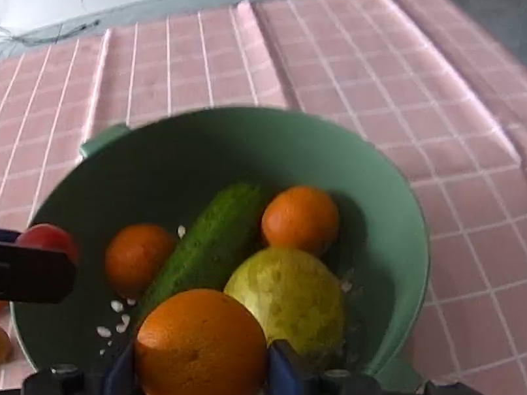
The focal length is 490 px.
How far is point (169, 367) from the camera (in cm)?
13.1
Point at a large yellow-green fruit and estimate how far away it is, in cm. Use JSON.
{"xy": [291, 293], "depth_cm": 21.7}
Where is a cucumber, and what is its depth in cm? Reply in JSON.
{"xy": [222, 237], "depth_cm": 26.5}
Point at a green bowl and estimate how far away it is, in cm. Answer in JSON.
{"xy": [160, 172], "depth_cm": 29.7}
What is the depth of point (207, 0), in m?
1.553
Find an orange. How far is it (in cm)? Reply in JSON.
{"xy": [200, 348], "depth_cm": 13.1}
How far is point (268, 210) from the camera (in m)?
0.274
